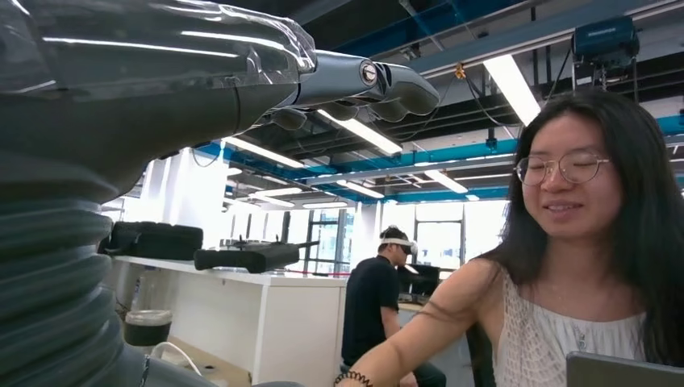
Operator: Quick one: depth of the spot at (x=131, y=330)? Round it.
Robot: I'd say 70 cm.
